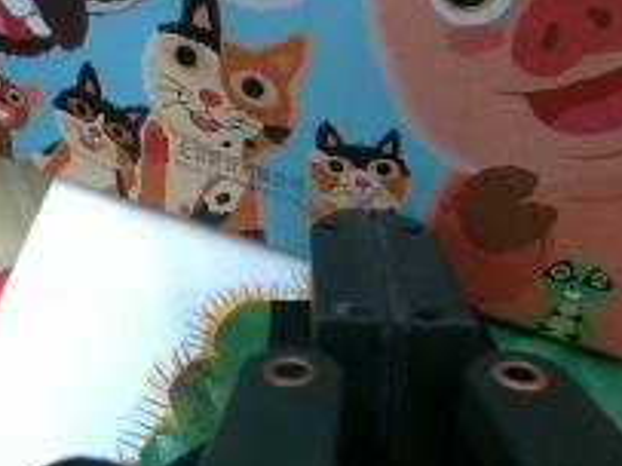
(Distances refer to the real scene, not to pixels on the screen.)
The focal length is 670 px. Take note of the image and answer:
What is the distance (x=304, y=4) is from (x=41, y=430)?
0.247 ft

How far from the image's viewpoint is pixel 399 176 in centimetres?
8.7

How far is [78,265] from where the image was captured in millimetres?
118

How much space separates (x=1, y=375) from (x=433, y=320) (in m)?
0.07

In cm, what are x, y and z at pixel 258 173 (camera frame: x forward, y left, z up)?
(9.4, 0.7, 0.8)

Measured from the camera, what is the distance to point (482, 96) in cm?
7.6

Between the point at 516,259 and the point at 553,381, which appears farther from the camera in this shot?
the point at 516,259

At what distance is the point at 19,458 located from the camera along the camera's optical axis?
3.96 inches

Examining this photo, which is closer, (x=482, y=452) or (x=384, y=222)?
(x=482, y=452)

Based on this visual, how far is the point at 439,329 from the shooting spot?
0.224 feet

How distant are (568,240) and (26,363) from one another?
0.278ft

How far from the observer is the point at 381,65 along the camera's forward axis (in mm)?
78

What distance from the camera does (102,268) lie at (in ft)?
0.39

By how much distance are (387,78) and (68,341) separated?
2.72 inches

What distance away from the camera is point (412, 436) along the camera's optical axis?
0.236ft

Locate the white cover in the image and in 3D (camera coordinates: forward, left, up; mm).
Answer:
(93, 308), at (113, 37, -13)

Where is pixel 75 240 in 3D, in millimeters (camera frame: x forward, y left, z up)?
(120, 43, -1)

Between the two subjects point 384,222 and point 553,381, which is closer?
point 553,381
